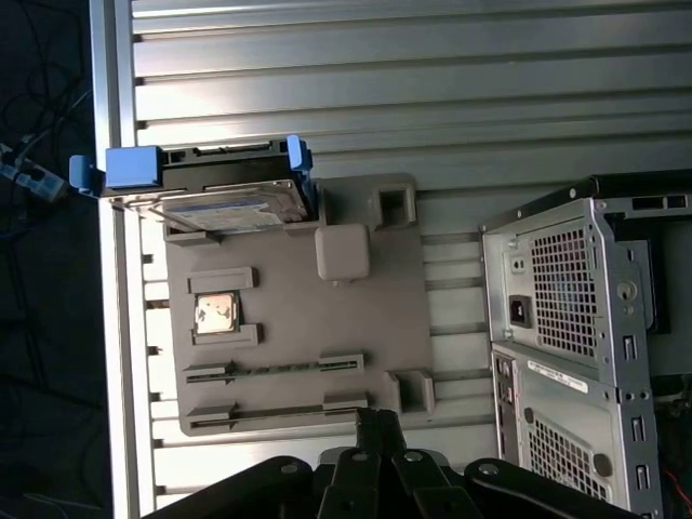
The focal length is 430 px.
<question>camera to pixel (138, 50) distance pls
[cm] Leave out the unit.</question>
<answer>37.8</answer>
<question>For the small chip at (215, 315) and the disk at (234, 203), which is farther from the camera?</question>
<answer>small chip</answer>
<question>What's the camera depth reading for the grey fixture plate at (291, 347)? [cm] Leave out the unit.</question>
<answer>36.2</answer>
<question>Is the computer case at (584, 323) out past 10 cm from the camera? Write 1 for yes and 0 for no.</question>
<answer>1</answer>
